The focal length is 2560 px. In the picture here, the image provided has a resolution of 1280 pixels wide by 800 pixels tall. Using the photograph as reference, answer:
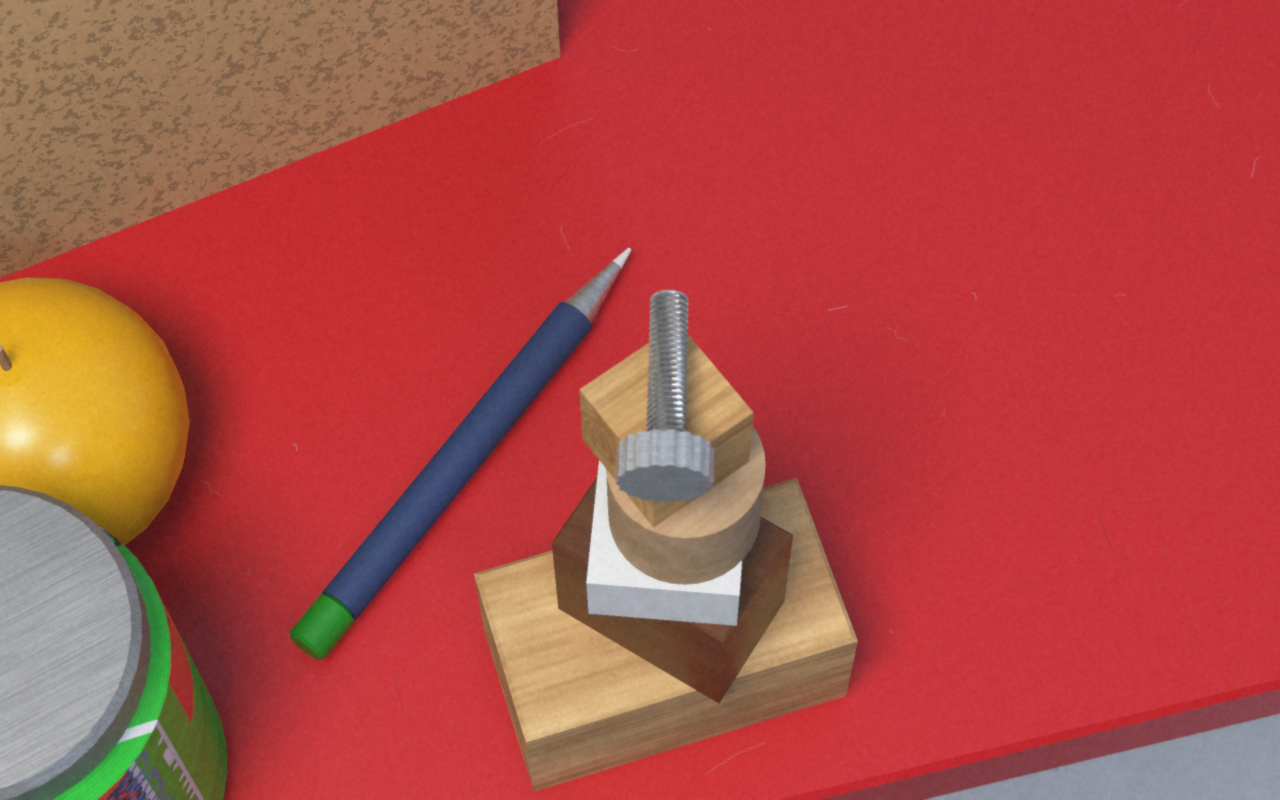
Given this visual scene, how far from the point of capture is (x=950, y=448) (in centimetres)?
69.7

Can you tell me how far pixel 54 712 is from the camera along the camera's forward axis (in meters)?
0.55

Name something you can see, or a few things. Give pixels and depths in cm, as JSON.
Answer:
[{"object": "marker", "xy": [451, 467], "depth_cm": 68.3}]

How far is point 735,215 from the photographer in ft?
2.39

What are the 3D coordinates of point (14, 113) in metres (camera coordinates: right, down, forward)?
(-0.161, -0.074, 0.657)

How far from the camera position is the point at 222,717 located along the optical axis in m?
0.67

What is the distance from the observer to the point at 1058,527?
2.255ft

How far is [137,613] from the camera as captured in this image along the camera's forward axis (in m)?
0.56

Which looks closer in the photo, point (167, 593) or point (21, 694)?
point (21, 694)

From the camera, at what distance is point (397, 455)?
69.7cm

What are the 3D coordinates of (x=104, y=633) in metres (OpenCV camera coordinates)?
(-0.117, 0.051, 0.560)

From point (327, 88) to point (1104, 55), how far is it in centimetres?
22.6

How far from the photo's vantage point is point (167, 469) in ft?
2.14

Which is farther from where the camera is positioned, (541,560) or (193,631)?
(193,631)

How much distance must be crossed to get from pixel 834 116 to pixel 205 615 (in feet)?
0.75

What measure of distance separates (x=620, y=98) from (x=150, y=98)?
0.14m

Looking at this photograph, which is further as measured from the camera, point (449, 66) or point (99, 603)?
point (449, 66)

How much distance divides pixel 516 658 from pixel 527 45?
199mm
